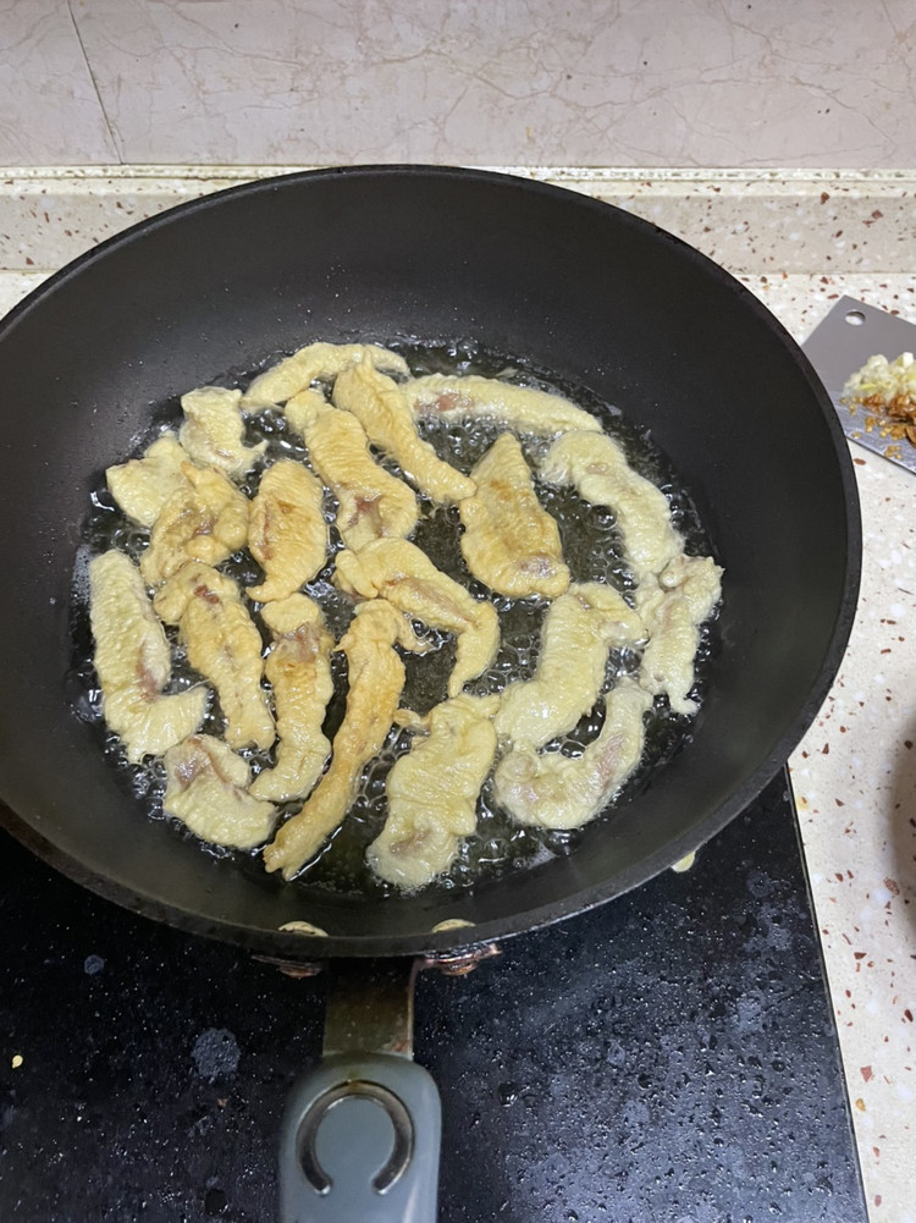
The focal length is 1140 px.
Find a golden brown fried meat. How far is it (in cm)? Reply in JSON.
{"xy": [349, 734], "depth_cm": 33.1}
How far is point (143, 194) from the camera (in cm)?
41.4
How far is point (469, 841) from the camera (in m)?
0.328
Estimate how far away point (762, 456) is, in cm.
36.2
